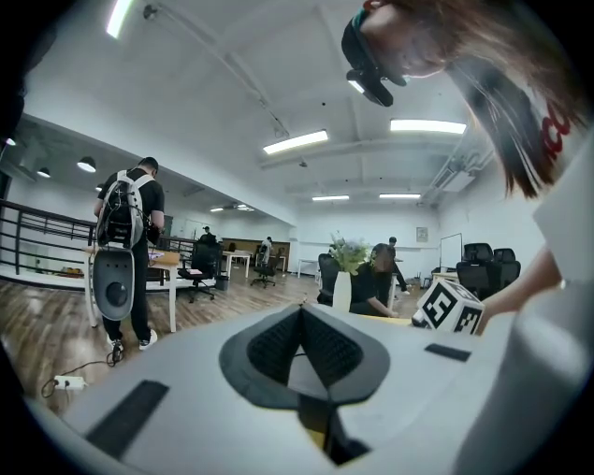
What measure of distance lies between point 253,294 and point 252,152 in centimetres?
352.4

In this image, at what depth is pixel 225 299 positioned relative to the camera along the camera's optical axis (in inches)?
86.27

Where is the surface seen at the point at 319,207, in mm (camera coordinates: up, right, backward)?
(1226, 902, -5540)

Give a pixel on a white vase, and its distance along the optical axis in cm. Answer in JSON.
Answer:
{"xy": [341, 290], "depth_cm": 52.8}

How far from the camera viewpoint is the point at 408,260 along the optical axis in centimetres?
416.2

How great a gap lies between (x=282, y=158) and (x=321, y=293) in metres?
3.405

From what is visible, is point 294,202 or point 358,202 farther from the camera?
point 294,202

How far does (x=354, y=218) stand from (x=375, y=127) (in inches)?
126.83

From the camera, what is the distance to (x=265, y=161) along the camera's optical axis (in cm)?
362.4

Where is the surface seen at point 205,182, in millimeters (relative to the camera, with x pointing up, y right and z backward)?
(1090, -1824, -2417)

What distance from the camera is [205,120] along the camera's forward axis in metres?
2.120

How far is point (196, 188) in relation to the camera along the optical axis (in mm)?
4166

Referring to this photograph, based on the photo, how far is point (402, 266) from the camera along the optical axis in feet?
13.872

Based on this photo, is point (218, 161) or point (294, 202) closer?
point (218, 161)

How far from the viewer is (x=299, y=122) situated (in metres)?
2.394

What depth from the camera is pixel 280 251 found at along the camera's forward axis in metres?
3.867

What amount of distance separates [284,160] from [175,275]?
11.248 ft

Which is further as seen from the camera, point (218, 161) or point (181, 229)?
point (181, 229)
